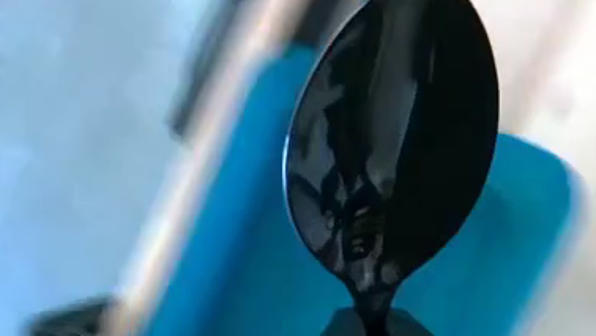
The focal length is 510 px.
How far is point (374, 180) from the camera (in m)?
0.093
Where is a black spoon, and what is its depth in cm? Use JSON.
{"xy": [394, 122], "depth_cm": 9.2}
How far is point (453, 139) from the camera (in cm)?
9.3
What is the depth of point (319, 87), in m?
0.091
